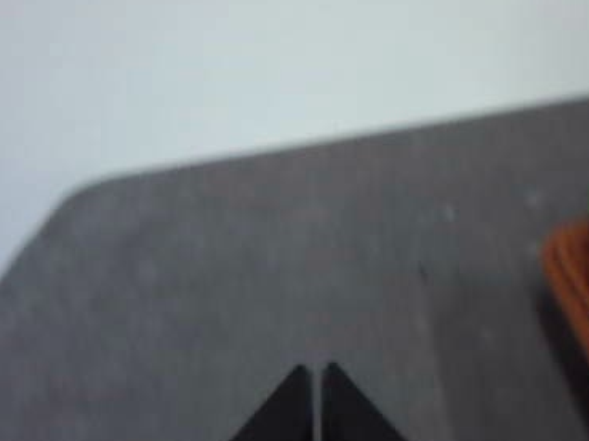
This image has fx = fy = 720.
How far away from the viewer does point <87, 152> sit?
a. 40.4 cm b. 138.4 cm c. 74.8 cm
c

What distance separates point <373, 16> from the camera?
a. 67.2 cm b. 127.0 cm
a

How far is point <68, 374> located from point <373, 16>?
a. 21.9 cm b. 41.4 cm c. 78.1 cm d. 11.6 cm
b

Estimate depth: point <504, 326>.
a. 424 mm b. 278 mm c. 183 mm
a

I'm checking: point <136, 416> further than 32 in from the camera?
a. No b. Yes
a

